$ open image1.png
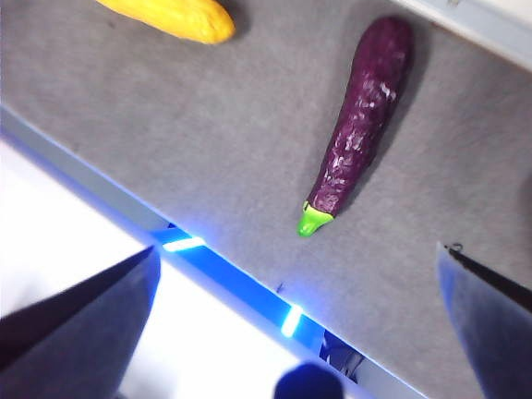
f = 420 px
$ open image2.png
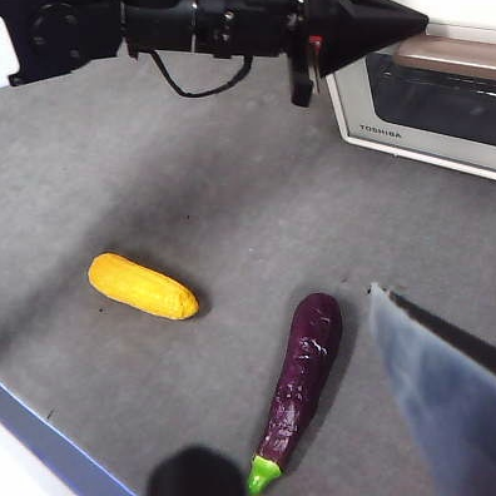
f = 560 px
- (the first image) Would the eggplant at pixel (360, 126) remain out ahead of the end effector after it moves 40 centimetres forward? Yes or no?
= no
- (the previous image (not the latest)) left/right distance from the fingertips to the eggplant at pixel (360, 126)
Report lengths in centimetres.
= 4.0 to the right
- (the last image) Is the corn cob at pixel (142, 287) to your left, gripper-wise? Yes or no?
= yes
